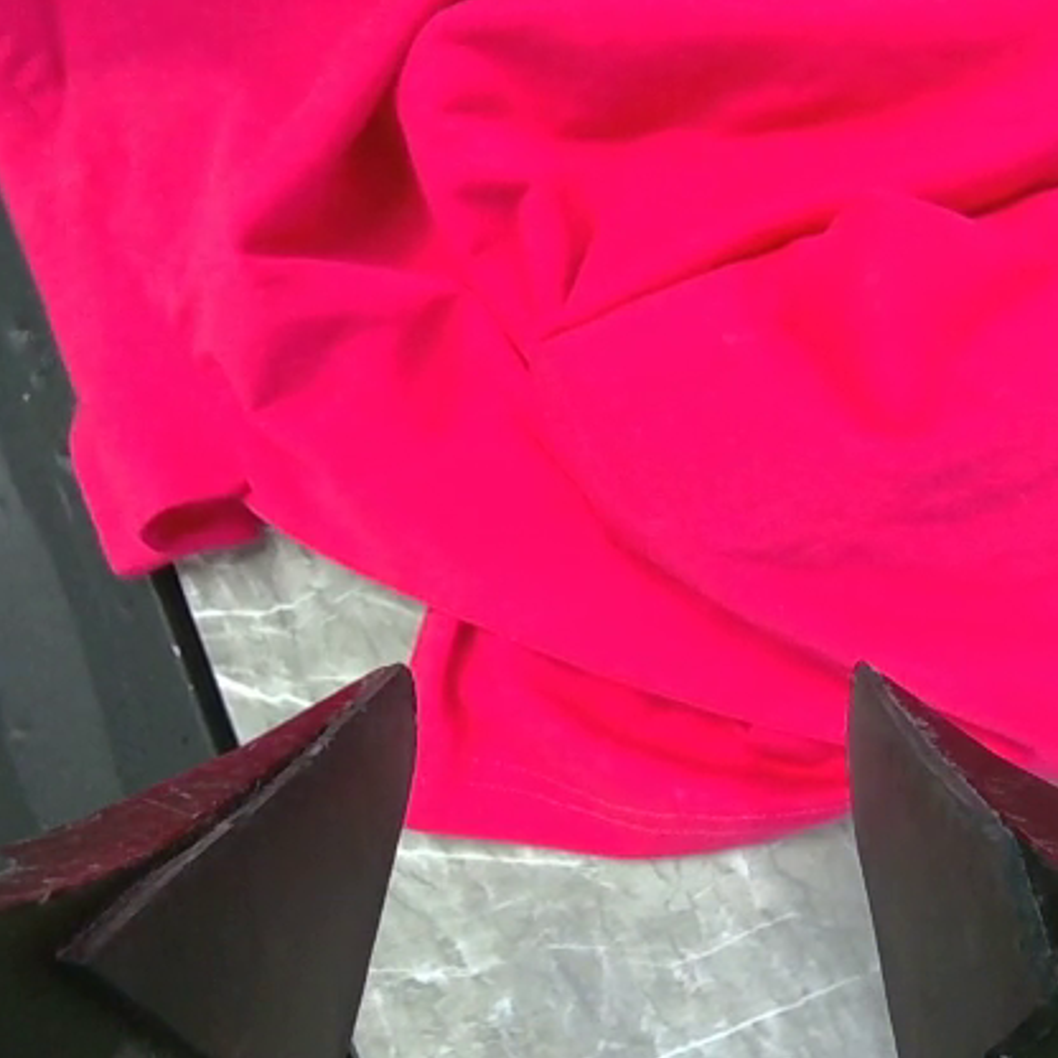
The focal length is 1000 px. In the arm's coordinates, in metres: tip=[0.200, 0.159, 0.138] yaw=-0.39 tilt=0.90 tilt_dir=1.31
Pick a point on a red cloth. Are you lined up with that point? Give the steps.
Red cloth: at (738, 331)
Spot straight below the gripper: (711, 646)
Offset right in the picture ≈ 0.009 m
Offset up in the picture ≈ 0.076 m
Picture right, in the arm's axes = (cos(yaw), sin(yaw)) = (cos(-0.39), sin(-0.39)) = (0.925, -0.380)
Picture up, in the arm's axes = (-sin(yaw), cos(yaw)) = (0.380, 0.925)
Move = offset right × picture right + offset up × picture up = 0.009 × (0.925, -0.380) + 0.076 × (0.380, 0.925) = (0.037, 0.067) m
New position = tip + move = (0.200, 0.159) + (0.037, 0.067) = (0.237, 0.226) m
Distance to move = √(0.037² + 0.067²) = 0.077 m
Lined up (within 0.02 m)? 0.077 ≥ 0.02, so no
